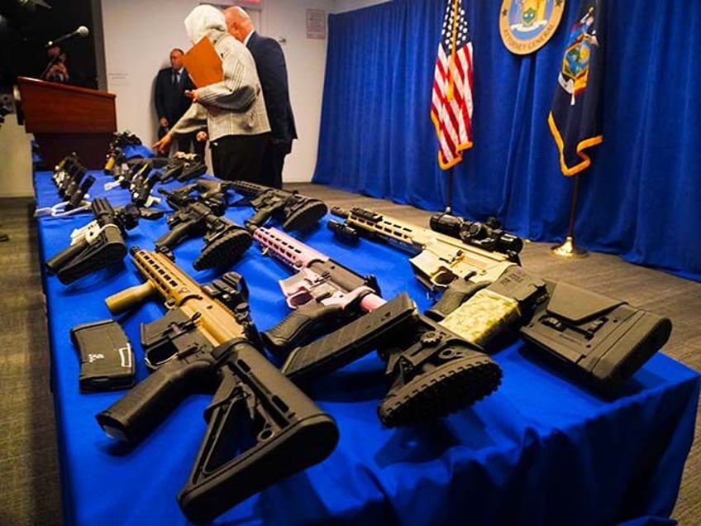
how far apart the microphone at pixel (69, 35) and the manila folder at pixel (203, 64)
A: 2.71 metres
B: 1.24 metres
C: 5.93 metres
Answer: B: 1.24 metres
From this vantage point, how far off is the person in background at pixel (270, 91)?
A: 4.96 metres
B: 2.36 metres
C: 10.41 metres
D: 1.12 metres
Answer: A: 4.96 metres
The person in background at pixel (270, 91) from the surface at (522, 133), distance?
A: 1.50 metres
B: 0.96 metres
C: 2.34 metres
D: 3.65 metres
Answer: C: 2.34 metres
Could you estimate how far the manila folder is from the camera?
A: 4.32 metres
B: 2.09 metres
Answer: A: 4.32 metres
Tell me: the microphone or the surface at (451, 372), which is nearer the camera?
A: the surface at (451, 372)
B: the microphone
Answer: A: the surface at (451, 372)
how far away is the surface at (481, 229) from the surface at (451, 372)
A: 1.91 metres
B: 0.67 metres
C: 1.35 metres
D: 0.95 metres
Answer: D: 0.95 metres
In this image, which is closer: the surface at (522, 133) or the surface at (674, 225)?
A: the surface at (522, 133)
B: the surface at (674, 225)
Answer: B: the surface at (674, 225)
